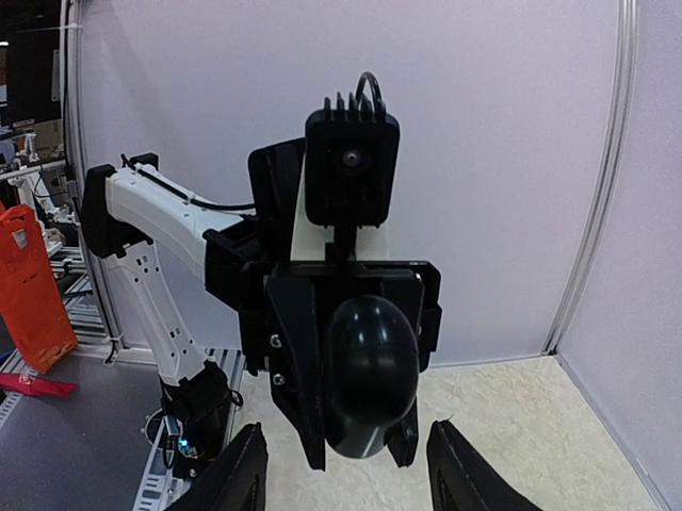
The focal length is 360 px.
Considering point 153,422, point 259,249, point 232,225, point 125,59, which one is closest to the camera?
point 259,249

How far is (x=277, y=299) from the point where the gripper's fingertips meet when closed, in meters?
0.07

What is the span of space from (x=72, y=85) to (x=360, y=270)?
62.8 cm

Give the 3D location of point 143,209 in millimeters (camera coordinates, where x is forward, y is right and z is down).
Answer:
(332, -204, -46)

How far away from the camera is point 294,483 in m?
0.46

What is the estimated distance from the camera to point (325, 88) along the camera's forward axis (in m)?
0.52

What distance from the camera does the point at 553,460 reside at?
0.48 m

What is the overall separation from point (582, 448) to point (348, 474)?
42.9cm

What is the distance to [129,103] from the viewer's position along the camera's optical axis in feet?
1.64

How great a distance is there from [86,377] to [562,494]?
89.9 centimetres

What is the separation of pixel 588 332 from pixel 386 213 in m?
0.77

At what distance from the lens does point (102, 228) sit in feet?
1.22

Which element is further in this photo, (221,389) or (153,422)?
(153,422)

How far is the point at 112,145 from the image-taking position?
52.6 cm

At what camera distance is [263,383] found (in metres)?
0.65

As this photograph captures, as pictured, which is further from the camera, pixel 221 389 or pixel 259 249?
pixel 221 389

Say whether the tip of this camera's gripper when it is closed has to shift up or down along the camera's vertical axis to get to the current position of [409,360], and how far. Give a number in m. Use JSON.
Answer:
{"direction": "up", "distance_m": 0.027}

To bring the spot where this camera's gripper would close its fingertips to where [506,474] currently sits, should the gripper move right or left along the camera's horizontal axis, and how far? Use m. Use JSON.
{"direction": "right", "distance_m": 0.263}

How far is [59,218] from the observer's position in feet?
3.04

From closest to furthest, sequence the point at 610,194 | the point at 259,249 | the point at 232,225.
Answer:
1. the point at 259,249
2. the point at 232,225
3. the point at 610,194

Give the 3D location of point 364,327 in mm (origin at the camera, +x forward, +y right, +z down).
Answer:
(88, 6, 18)

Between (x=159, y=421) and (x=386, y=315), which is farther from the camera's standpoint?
(x=159, y=421)

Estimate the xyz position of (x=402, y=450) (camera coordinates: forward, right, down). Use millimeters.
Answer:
(111, 20, 67)

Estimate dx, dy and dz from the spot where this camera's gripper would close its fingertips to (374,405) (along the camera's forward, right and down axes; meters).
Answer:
(-0.010, 0.007, -0.016)

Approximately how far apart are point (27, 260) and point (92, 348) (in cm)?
25.5

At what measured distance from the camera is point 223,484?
6.2 centimetres

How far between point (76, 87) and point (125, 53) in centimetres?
10.9
